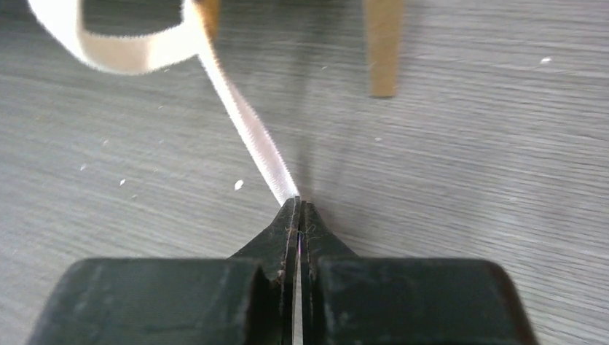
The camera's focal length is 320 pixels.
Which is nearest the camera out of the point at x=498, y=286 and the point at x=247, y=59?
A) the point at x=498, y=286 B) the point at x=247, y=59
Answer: A) the point at x=498, y=286
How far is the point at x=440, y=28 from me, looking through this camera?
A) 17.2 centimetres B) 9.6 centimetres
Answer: A) 17.2 centimetres
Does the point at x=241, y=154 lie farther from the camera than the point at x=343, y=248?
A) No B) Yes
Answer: B) Yes
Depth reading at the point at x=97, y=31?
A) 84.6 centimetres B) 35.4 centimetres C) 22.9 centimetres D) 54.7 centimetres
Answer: C) 22.9 centimetres
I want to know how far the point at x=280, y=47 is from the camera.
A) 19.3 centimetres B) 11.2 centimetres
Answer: A) 19.3 centimetres
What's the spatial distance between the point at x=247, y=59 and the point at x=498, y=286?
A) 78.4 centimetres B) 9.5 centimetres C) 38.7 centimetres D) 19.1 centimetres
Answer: D) 19.1 centimetres
